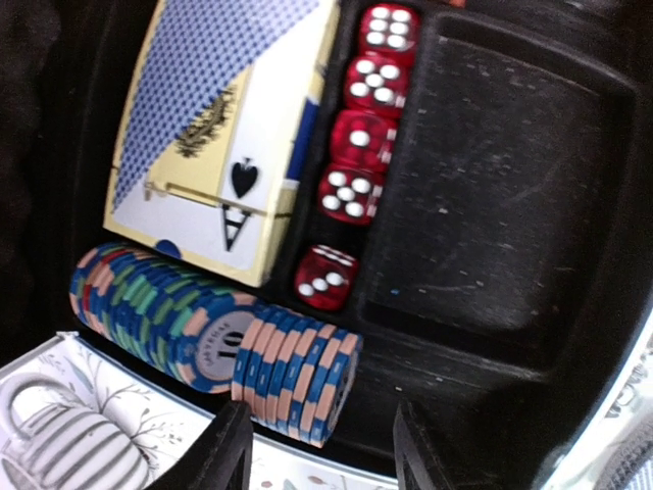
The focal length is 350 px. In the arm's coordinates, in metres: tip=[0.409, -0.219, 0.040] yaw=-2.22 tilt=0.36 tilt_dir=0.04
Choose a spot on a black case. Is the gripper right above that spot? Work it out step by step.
Black case: pixel (500, 301)
Going straight down, the gripper lands at: (324, 416)
Error right in the image ≈ 0.054 m
Error up in the image ≈ 0.028 m
Image right, in the arm's axes = (cos(yaw), sin(yaw)) = (cos(-2.22), sin(-2.22)) = (-0.605, -0.797)
Image up, in the arm's axes = (-sin(yaw), cos(yaw)) = (0.797, -0.605)
Move = error right * image right + error up * image up = 0.054 * (-0.605, -0.797) + 0.028 * (0.797, -0.605) = (-0.010, -0.060) m
Target = tip + move = (0.409, -0.219) + (-0.010, -0.060) = (0.399, -0.279) m
Distance to move = sqrt((-0.010)^2 + (-0.060)^2) = 0.061 m
Lined up (within 0.02 m)? 0.061 >= 0.02, so no
